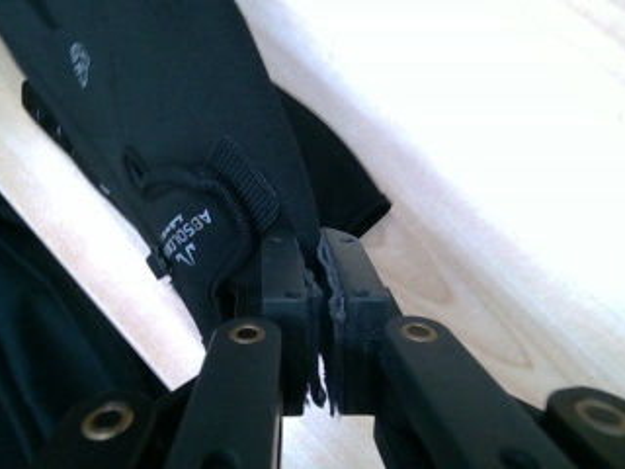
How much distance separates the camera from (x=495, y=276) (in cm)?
18.7

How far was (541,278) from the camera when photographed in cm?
18.5

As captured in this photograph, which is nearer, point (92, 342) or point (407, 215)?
point (407, 215)

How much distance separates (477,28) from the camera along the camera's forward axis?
202 millimetres

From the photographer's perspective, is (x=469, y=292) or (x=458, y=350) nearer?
(x=458, y=350)

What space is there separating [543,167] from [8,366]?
11.19 inches

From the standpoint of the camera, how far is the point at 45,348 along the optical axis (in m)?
0.218

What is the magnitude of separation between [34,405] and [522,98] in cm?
28.0

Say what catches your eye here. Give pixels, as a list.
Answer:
- glove (182,118)

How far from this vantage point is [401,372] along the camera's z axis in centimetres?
6.4

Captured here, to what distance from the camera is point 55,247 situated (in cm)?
21.5

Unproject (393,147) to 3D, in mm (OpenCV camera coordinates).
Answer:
(37, -40, 200)

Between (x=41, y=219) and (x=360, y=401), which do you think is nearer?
(x=360, y=401)

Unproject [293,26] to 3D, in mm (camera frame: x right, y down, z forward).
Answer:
(-10, -105, 214)

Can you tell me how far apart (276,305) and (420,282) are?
0.126 m

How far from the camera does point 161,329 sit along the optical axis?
0.201 m

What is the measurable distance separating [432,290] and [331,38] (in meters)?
0.130

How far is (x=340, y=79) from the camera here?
0.207m
